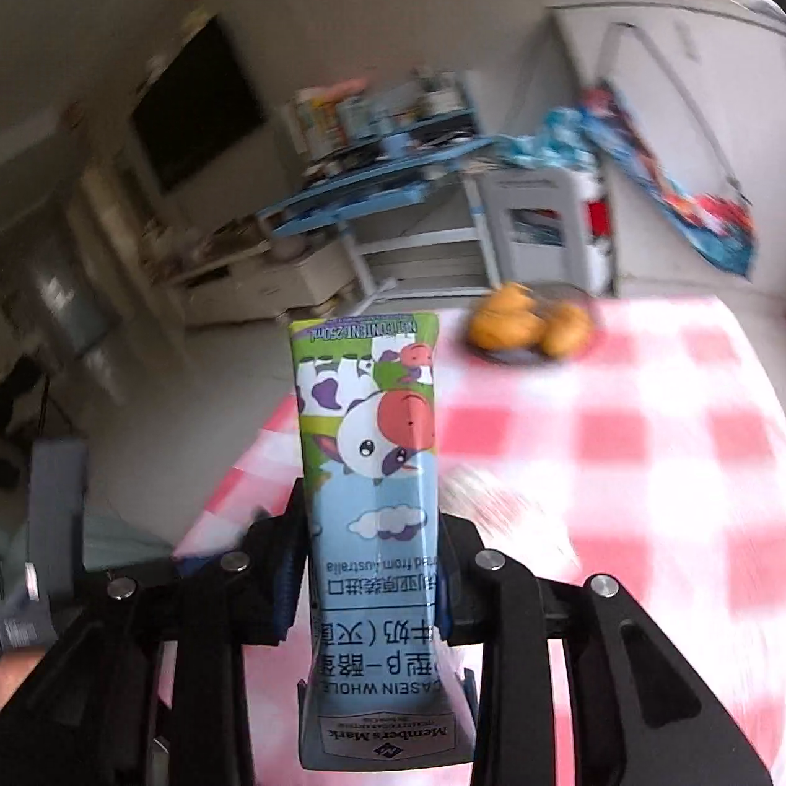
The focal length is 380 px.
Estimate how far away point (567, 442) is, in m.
0.247
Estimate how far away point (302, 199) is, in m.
1.186
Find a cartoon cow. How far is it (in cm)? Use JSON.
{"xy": [384, 429], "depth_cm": 8.4}
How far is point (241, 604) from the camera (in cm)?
6.6
